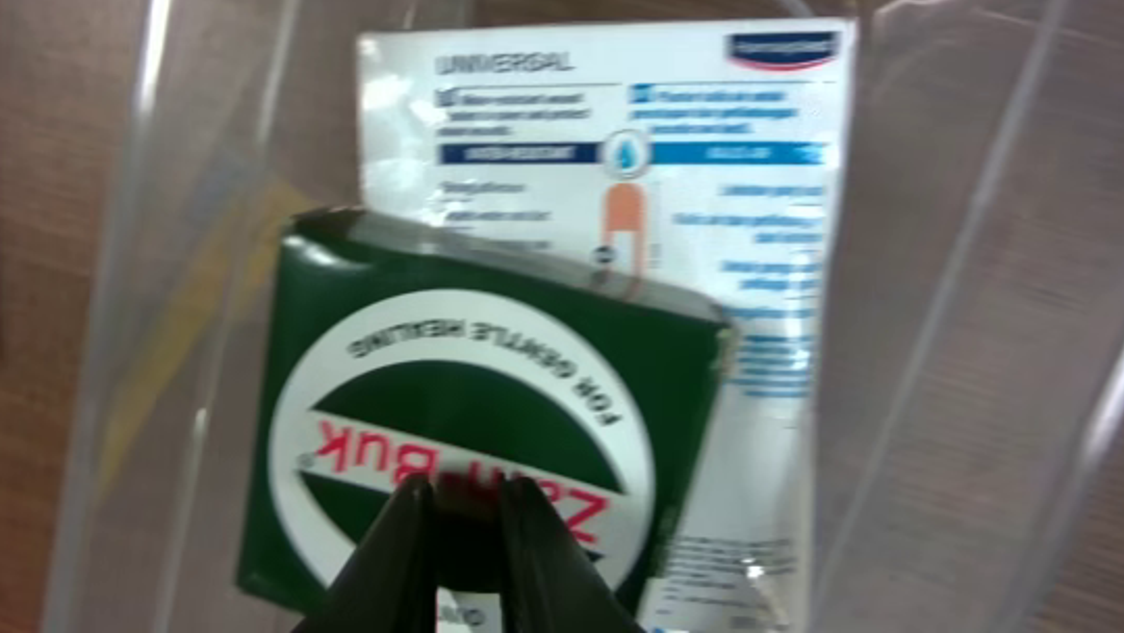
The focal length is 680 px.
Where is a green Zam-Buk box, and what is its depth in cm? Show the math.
Pixel: (463, 369)
Edge pixels: (263, 403), (694, 459)
Span in pixels = sqrt((694 - 263)^2 + (459 - 403)^2) = 435 px
Actual span: about 6.4 cm
Distance from the camera = focal length * actual span / span in pixels = 680 * 6.4 / 435 = 10.0 cm
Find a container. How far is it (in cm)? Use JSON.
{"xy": [985, 338], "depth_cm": 18.1}
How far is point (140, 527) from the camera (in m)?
0.215
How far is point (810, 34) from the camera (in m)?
0.102
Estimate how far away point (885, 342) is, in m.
0.184
